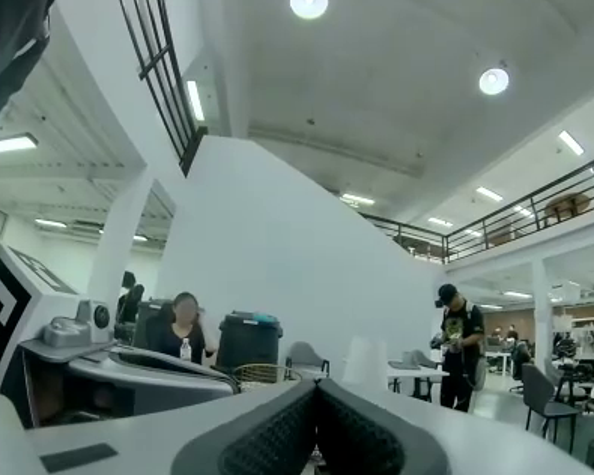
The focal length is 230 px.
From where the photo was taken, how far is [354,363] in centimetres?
62.6

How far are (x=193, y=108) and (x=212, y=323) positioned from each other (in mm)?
5426

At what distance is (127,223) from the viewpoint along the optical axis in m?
1.98

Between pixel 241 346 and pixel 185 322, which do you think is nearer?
pixel 185 322

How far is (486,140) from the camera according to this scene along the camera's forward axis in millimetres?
4111

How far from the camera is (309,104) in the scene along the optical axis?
5428 mm

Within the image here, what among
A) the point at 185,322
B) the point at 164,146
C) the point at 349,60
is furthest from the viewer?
the point at 349,60

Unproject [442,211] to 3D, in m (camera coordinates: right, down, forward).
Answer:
(5.168, -1.068, 7.285)

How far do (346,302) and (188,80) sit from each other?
5839 mm

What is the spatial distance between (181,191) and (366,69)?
4385 millimetres

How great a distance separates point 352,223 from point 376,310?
1303 millimetres

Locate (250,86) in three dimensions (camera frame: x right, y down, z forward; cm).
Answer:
(-115.4, -366.9, 512.2)

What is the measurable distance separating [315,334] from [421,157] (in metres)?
5.99

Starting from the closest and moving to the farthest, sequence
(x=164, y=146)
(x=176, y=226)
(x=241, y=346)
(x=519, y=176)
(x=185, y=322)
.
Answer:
(x=185, y=322), (x=241, y=346), (x=164, y=146), (x=176, y=226), (x=519, y=176)

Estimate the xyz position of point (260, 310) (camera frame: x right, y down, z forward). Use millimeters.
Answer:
(-455, 890, 2703)

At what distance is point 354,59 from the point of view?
411.8cm

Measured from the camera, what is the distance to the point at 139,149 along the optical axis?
6.443ft

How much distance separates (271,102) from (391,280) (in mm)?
5173

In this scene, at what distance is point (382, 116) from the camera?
17.224 feet

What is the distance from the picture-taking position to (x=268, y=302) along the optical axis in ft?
9.02

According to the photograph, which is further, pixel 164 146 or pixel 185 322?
pixel 164 146

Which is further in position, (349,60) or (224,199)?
(349,60)

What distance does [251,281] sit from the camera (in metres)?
2.80
